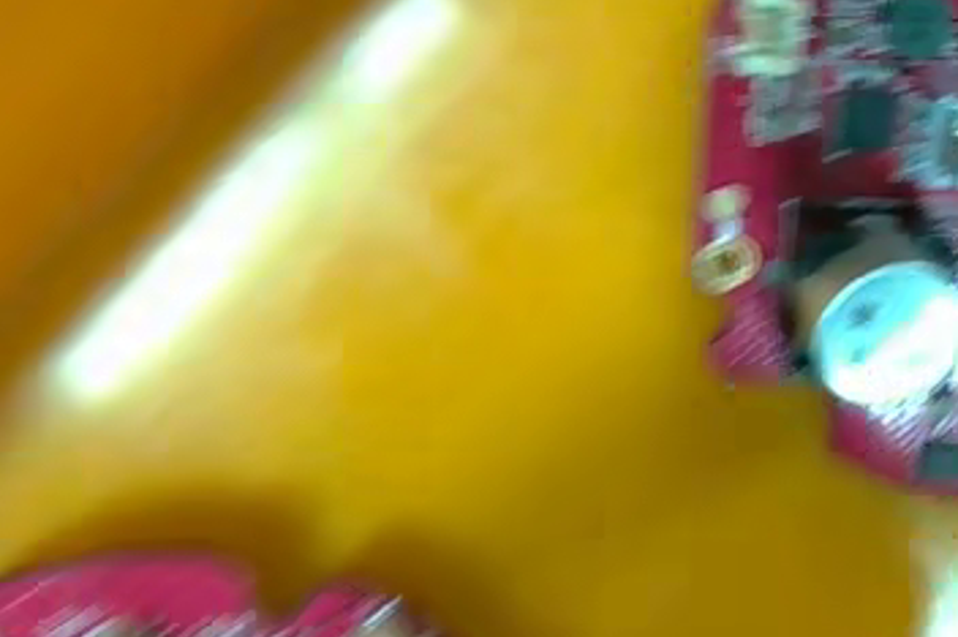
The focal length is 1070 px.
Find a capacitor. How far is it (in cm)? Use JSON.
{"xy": [880, 322], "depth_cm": 10.6}
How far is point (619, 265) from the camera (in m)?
0.12
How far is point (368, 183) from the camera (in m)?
0.12
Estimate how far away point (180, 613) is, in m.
0.13
